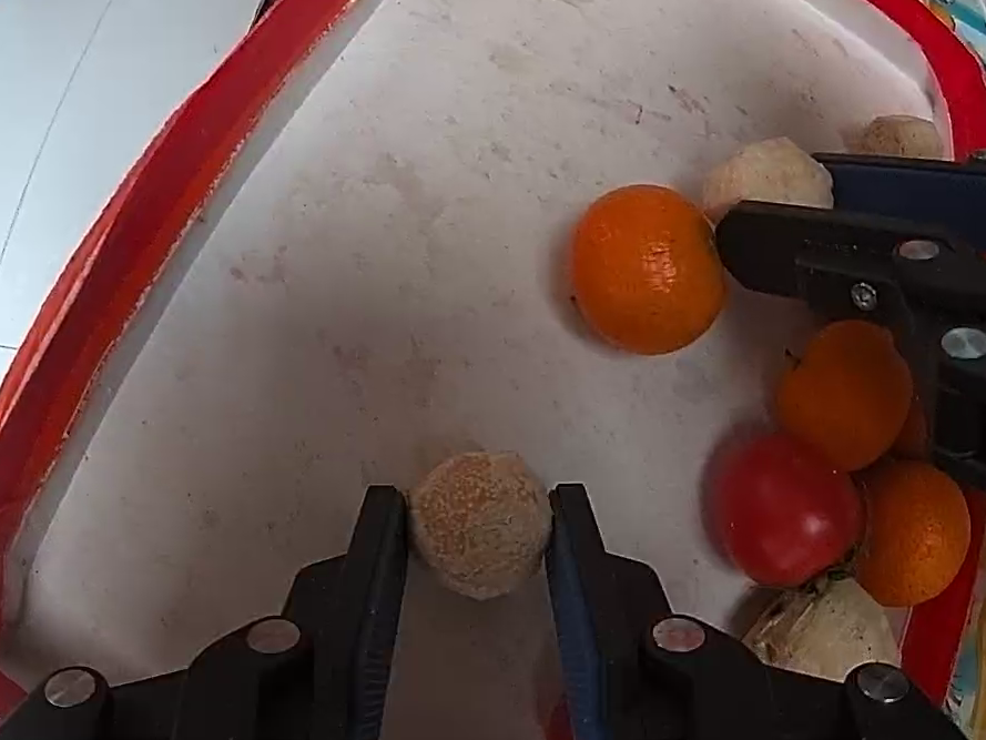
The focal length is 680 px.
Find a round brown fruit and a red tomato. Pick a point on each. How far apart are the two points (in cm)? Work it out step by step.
Round brown fruit: at (480, 539), depth ≈ 10.6 cm
Red tomato: at (780, 508), depth ≈ 12.4 cm
Offset across the image ≈ 6.0 cm
Depth offset = 12.4 − 10.6 = 1.8 cm
Distance = √(offset across the image² + depth offset²) = √(6.0² + 1.8²) = 6.3 cm
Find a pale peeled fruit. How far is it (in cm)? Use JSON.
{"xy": [763, 173], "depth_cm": 13.0}
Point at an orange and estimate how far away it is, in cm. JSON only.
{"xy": [649, 270], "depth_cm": 12.8}
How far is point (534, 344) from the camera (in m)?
0.149
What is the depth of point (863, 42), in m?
0.219
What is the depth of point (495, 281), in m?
0.151
